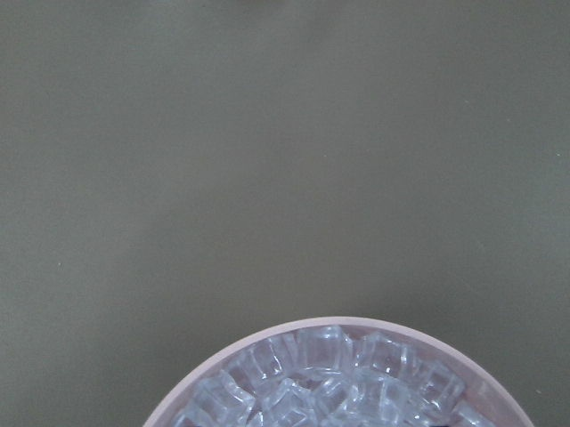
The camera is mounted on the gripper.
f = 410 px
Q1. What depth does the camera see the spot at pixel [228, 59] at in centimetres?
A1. 30.0

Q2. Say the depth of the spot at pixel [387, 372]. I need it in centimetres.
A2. 21.0

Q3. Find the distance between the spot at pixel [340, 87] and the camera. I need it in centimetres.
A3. 29.9

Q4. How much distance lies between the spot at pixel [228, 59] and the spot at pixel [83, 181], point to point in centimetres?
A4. 13.4

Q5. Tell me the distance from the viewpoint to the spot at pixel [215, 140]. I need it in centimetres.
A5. 29.2

